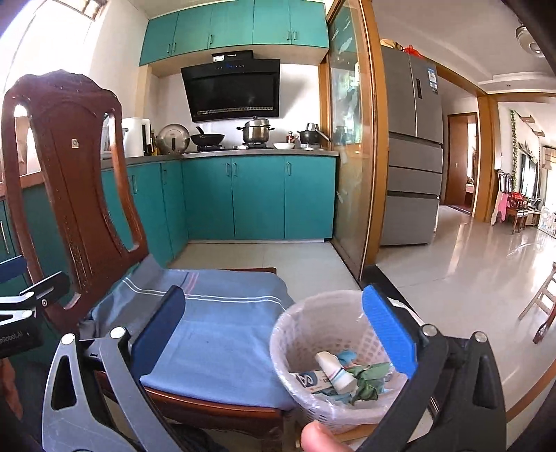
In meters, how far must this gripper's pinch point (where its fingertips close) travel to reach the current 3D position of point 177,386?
0.283

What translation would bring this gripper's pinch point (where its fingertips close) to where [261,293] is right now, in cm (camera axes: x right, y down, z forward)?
(-3.5, 12.4, 36.0)

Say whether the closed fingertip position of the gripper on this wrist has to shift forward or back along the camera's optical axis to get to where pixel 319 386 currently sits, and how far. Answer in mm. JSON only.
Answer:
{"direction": "forward", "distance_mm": 144}

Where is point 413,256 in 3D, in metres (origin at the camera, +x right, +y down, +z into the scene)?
(1.196, 0.267, 1.572)

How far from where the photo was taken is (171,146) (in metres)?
1.666

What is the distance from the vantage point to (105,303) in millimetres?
387

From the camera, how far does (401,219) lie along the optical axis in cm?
163.5

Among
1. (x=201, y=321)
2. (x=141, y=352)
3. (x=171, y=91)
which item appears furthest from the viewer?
(x=171, y=91)

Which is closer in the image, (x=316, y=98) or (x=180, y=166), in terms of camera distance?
(x=180, y=166)

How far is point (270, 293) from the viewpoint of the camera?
491 mm

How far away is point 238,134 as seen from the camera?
6.495ft

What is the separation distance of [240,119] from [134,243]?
1795 mm

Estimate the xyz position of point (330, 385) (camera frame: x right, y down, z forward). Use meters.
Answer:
(0.100, 0.288, 0.299)

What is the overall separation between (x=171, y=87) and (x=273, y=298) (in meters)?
2.493

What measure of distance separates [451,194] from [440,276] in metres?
3.573

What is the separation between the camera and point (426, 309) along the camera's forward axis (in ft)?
3.082

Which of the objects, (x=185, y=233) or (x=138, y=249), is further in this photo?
(x=185, y=233)

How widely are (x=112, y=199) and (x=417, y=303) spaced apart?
1.710 metres

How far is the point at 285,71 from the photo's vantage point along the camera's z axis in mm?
1845

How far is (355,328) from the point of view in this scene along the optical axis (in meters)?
0.414

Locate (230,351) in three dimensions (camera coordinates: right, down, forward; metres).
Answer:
(-0.079, 0.222, 0.324)

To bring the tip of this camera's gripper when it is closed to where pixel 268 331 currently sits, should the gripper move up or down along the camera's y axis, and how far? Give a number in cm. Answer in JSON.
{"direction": "down", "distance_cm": 16.4}

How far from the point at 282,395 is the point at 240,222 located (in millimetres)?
1611

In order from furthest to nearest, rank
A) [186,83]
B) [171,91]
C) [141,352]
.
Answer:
[171,91] → [186,83] → [141,352]

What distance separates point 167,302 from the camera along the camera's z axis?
8.9 cm

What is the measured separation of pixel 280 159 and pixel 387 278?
119.6 centimetres

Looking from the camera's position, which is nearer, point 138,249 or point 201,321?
point 201,321
